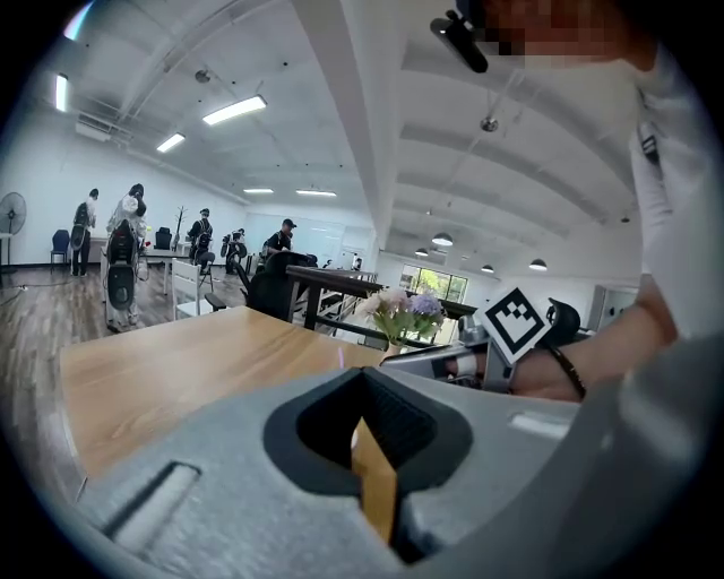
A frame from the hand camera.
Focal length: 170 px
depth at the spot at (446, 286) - 603.4 cm.
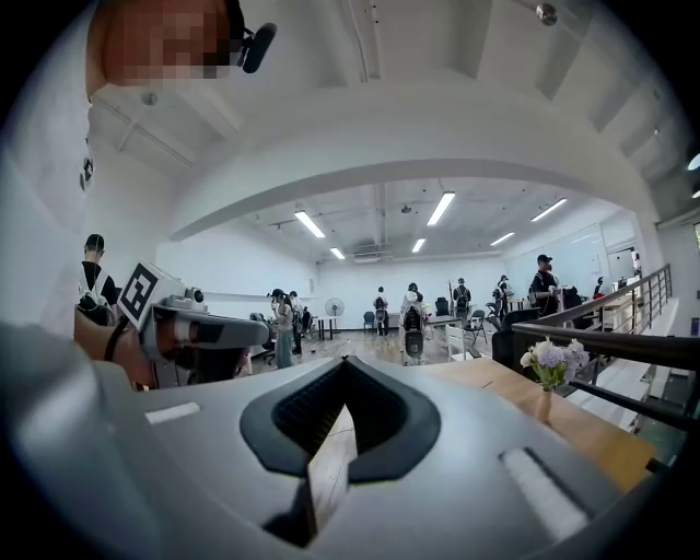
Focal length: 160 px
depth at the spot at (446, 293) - 565.4 cm.
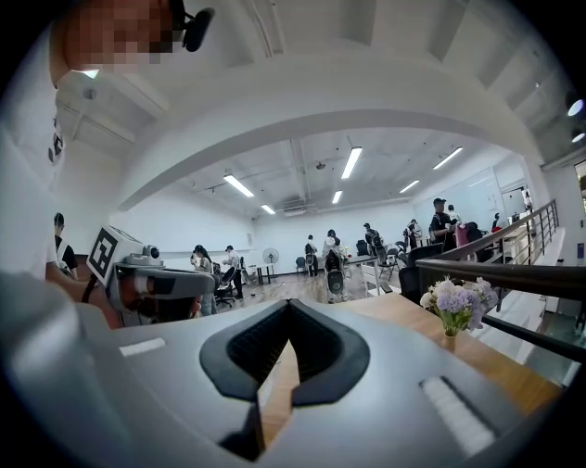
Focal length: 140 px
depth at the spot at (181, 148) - 101.1 cm.
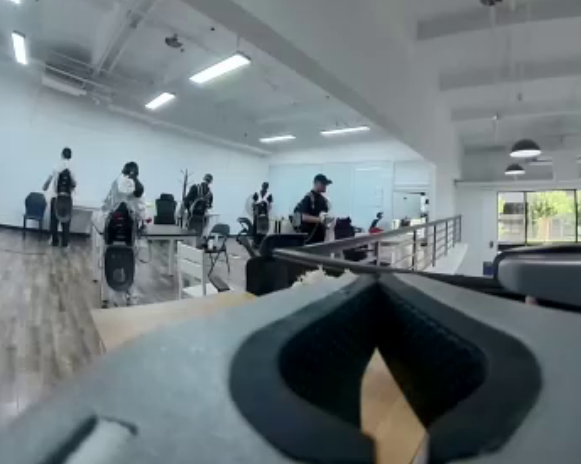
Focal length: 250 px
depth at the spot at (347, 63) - 159.0 cm.
